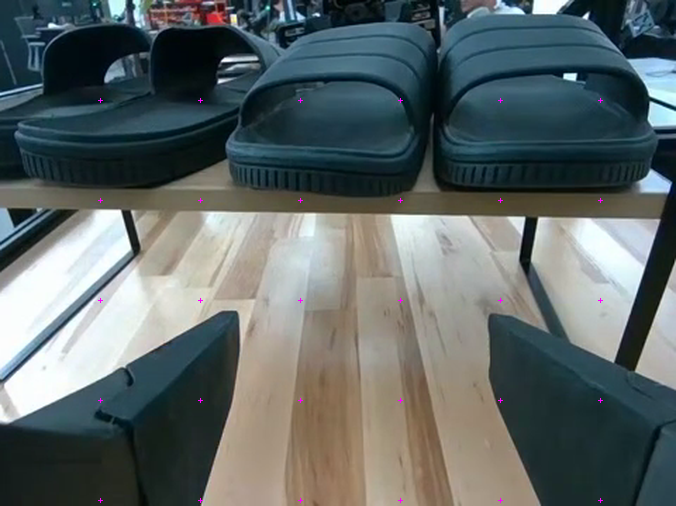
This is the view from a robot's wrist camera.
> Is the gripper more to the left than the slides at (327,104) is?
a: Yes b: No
b
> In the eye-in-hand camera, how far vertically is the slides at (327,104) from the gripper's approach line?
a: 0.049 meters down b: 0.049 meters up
b
